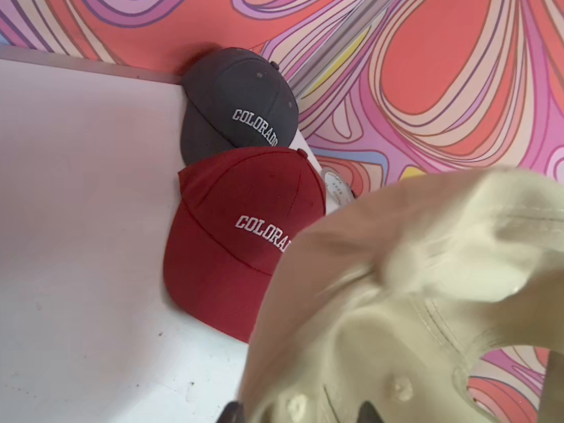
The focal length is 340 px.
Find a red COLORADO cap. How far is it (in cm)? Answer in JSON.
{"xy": [252, 193], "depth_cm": 38.3}
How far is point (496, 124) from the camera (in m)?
0.635
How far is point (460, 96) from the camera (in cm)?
65.7
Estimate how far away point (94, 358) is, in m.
0.269
